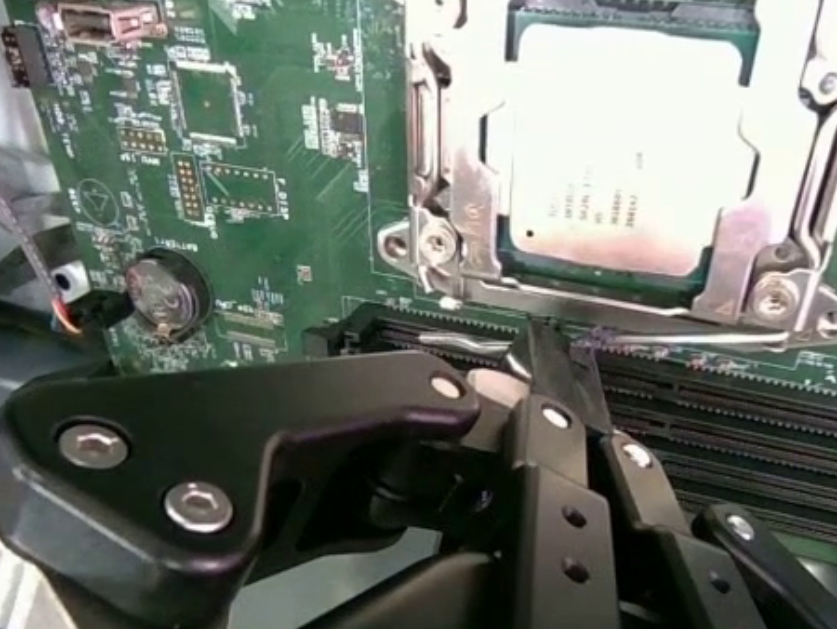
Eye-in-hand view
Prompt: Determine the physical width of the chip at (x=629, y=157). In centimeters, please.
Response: 4.4 cm

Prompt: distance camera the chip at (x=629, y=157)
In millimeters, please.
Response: 134 mm

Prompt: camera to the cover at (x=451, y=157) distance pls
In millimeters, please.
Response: 145 mm

